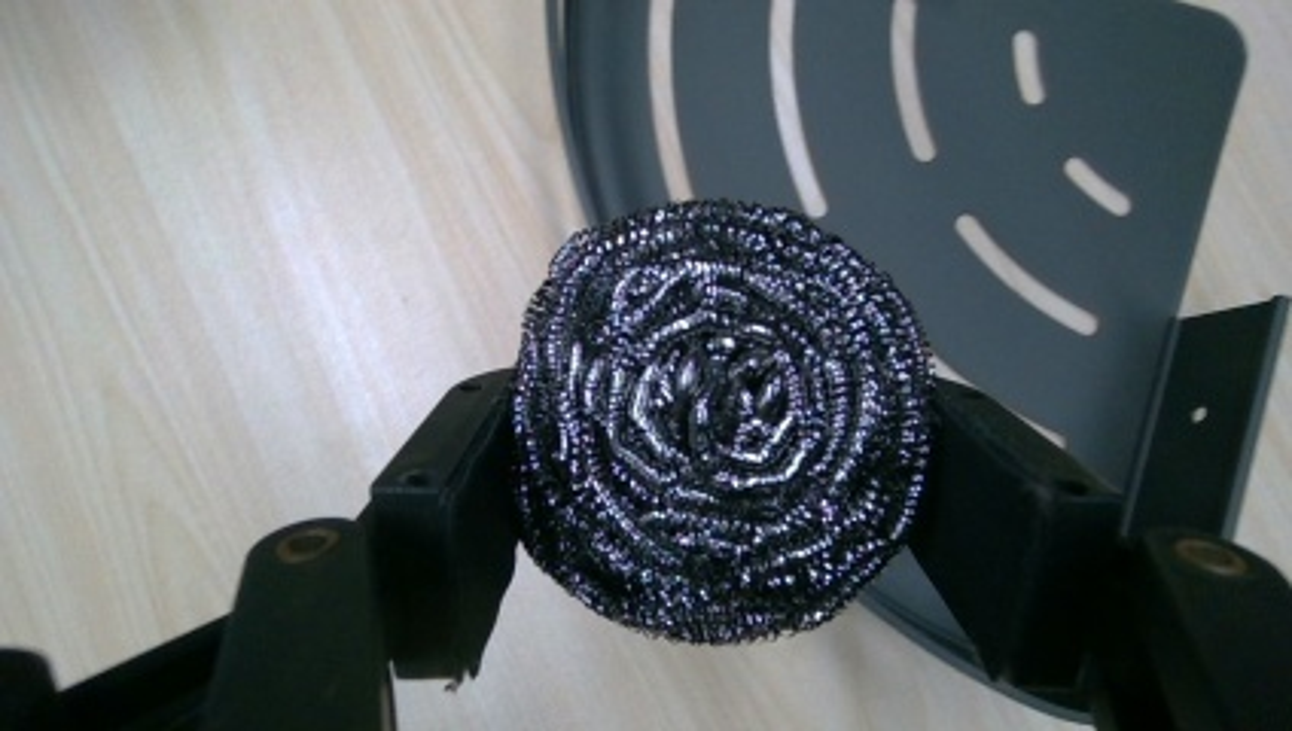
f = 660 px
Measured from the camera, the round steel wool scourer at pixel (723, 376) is 6.7 centimetres away.
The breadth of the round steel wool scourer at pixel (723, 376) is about 4.4 centimetres.
